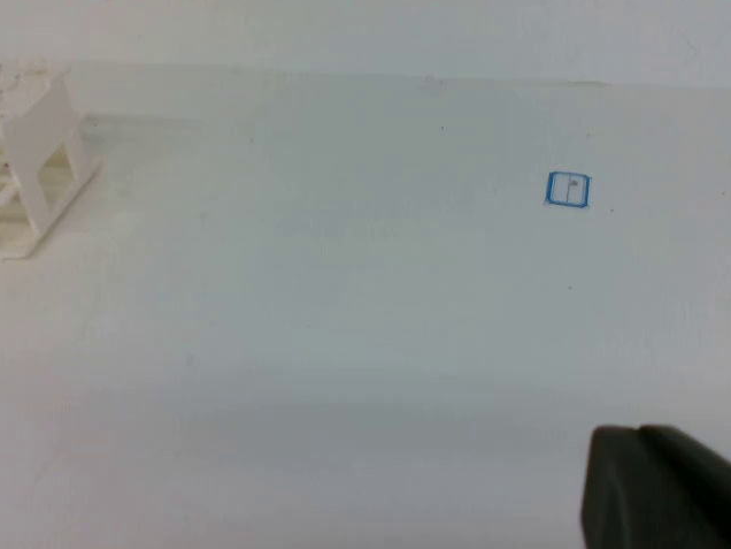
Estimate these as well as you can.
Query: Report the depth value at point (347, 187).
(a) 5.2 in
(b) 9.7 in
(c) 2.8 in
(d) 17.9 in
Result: (d) 17.9 in
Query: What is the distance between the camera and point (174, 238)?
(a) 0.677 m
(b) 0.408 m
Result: (b) 0.408 m
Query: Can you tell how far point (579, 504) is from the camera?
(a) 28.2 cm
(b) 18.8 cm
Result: (a) 28.2 cm
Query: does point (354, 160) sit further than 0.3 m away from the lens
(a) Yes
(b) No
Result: (a) Yes
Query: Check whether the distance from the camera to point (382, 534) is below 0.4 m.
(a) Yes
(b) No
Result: (a) Yes
